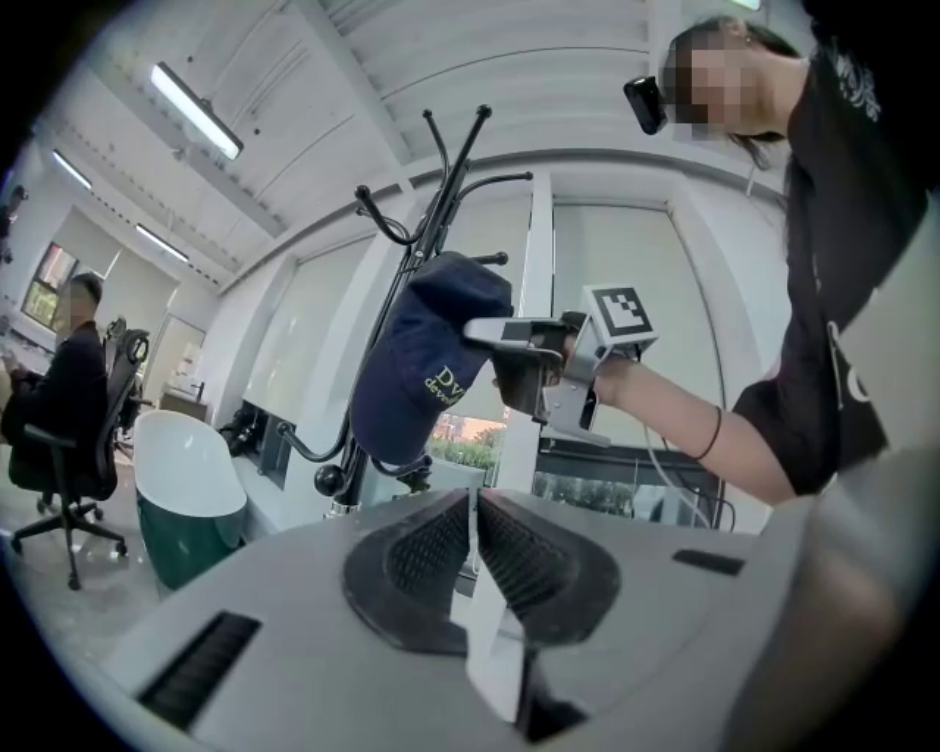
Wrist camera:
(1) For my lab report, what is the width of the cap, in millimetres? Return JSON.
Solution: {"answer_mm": 111}
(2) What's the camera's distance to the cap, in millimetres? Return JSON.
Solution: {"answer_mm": 220}
